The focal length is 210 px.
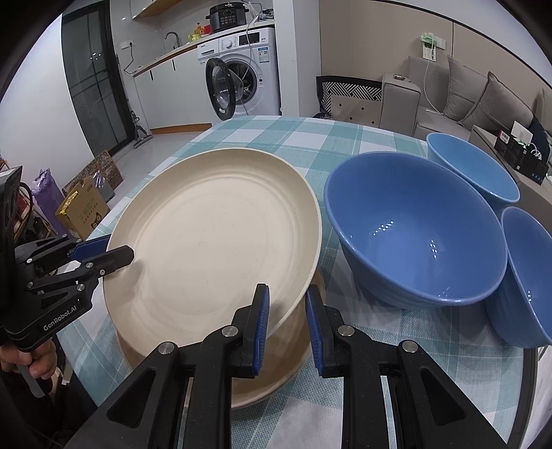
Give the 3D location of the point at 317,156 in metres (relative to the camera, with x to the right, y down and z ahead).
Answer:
(0.056, -0.145, 0.351)

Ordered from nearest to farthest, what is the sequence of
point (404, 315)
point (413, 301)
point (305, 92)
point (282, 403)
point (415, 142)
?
1. point (413, 301)
2. point (282, 403)
3. point (404, 315)
4. point (415, 142)
5. point (305, 92)

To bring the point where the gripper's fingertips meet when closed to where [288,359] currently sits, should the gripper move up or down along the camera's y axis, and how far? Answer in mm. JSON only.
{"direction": "down", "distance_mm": 45}

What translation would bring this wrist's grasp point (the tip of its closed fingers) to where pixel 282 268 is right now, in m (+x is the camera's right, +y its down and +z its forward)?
(-0.003, -0.016, 0.018)

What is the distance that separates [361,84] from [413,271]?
172.1 cm

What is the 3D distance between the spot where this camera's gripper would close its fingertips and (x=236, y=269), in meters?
0.05

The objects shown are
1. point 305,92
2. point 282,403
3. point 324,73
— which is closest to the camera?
point 282,403

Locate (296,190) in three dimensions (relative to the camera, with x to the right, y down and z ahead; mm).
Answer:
(8, -39, 166)

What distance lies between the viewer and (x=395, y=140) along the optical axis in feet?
1.32

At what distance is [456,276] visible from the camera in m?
0.14

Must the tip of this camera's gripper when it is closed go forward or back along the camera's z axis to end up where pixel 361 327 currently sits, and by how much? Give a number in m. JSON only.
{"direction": "forward", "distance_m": 0.036}

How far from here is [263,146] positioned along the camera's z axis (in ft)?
1.28

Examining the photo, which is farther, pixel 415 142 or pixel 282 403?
pixel 415 142

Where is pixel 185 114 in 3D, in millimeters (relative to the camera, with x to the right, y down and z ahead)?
(-973, -1212, 1624)

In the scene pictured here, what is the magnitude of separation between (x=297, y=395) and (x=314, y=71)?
1754 millimetres

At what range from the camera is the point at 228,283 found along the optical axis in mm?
150

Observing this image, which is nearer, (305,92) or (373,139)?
(373,139)

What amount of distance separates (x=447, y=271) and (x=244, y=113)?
1.55 meters

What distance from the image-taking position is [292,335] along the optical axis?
0.14 m

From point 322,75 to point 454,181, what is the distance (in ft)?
5.77

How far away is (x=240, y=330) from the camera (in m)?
0.08

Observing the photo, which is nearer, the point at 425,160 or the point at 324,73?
the point at 425,160

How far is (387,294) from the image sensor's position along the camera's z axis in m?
0.13

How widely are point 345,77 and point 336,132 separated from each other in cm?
138.6

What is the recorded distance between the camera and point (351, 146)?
377mm

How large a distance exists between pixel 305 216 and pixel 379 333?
0.12 m

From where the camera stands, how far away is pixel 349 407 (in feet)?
0.14
